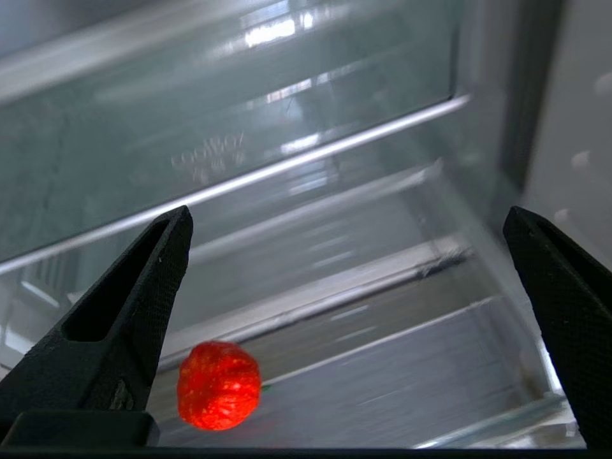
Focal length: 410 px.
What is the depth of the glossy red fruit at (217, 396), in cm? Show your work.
Actual size ≈ 8.0 cm
Endpoints: (214, 429), (223, 342)
Size in the image = sqrt((223 - 214)^2 + (429 - 342)^2) = 87 px
Distance = focal length * actual size / size in the image = 410 * 8.0 / 87 = 37.7 cm
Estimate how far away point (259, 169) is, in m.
0.400
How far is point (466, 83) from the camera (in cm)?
41.0
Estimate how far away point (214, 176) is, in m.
0.391
